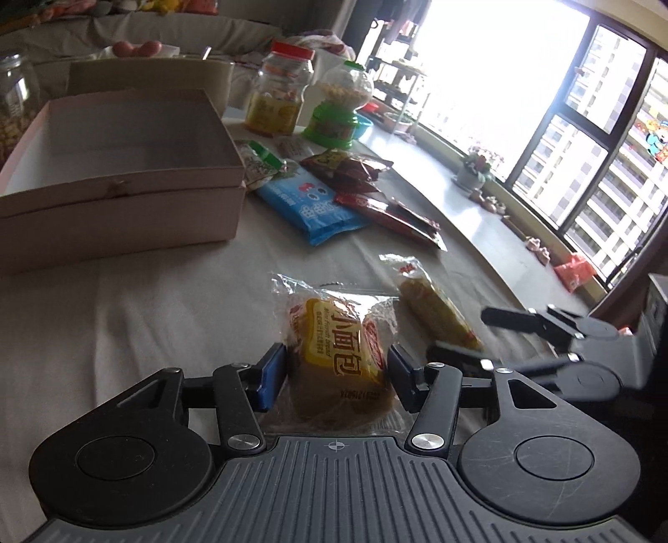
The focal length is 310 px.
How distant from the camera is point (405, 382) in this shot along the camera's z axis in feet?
0.338

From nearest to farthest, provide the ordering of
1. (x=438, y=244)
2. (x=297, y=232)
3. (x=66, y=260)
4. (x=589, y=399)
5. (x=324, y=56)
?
(x=589, y=399) → (x=66, y=260) → (x=297, y=232) → (x=438, y=244) → (x=324, y=56)

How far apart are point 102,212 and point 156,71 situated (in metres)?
0.240

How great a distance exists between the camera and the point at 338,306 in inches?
5.63

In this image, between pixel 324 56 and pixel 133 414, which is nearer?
pixel 133 414

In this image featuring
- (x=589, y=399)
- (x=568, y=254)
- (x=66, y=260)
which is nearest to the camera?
(x=589, y=399)

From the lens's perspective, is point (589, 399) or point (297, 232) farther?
point (297, 232)

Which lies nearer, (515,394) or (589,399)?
(515,394)

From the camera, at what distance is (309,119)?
49.8 centimetres

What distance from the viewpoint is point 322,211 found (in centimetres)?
29.6

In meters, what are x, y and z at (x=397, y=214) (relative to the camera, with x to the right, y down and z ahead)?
(0.072, -0.071, 0.354)

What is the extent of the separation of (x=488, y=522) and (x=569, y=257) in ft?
8.643

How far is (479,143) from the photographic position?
8.350ft

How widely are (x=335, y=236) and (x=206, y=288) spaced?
13.8 centimetres

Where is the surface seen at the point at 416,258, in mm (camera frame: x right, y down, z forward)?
(86, -18, 320)

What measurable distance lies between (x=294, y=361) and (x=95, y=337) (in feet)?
0.410

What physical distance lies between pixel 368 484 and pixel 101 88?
0.433 m

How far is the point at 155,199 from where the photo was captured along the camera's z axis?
0.588 ft

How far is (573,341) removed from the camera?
0.176 meters

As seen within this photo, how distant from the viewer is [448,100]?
2.635 meters

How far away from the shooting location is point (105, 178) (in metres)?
0.148

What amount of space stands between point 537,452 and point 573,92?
3003 mm

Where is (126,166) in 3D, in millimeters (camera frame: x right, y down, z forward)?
(-216, -113, 256)
